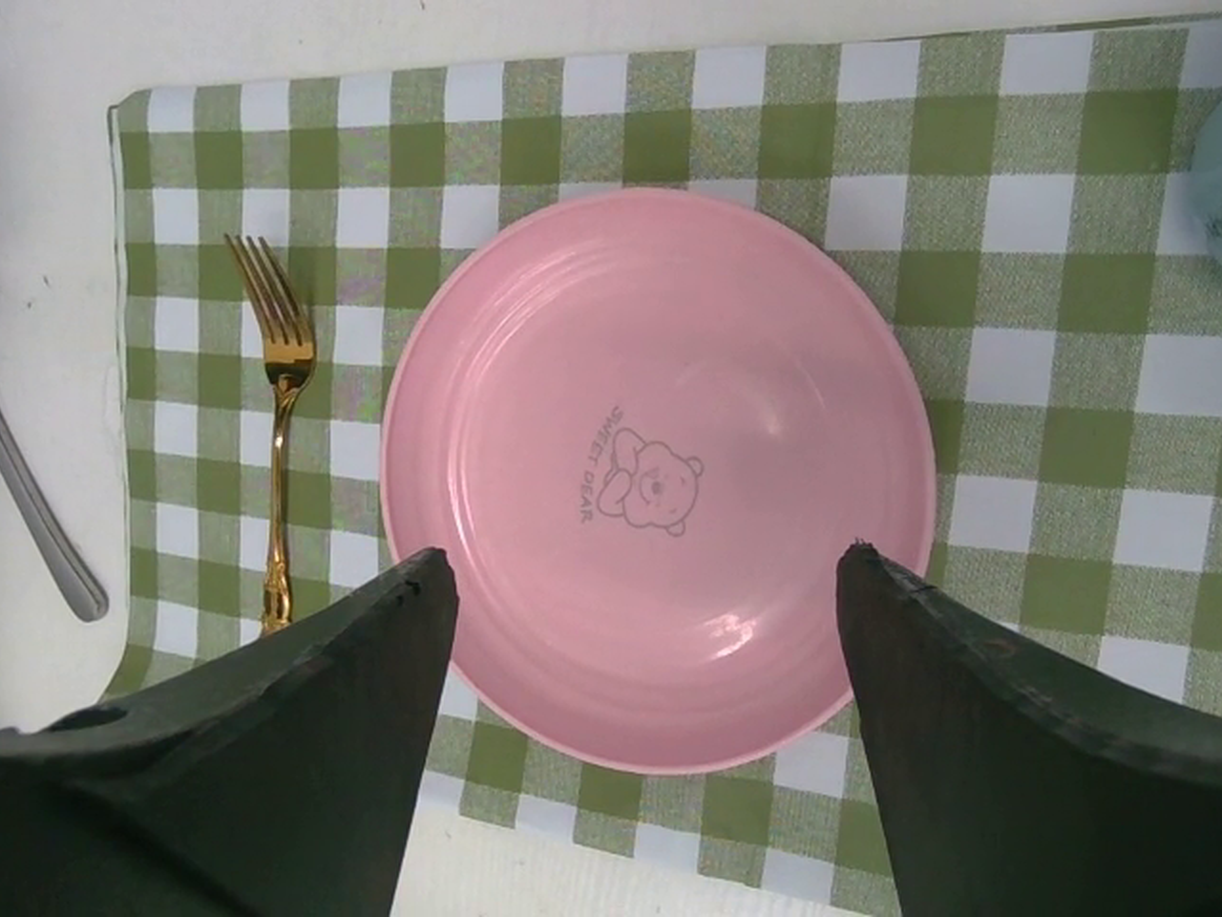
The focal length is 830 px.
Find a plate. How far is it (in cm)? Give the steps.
Position in the image: (657, 434)
Edges: (525, 218), (797, 736)
Apparent size = sqrt((797 - 525)**2 + (736 - 218)**2) = 585 px
Actual size ~ 19.8 cm
Depth = focal length * actual size / apparent size = 830 * 19.8 / 585 = 28.1 cm
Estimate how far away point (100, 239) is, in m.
0.387
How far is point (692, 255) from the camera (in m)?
0.281
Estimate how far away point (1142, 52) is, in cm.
24.4
